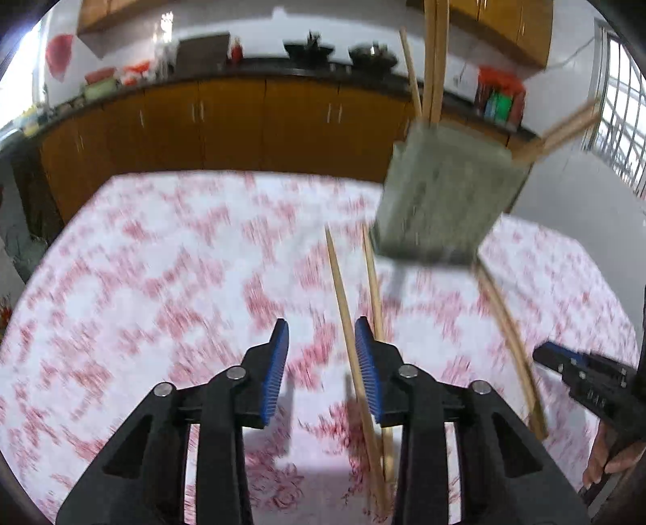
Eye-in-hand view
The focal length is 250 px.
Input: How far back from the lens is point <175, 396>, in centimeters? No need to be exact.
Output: 6 cm
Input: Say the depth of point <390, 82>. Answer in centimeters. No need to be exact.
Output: 112 cm
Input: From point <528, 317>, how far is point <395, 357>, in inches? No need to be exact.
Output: 11 in
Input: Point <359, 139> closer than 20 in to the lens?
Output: no
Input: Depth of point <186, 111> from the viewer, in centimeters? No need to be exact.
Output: 105 cm
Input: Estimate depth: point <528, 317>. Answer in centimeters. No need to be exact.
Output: 23 cm
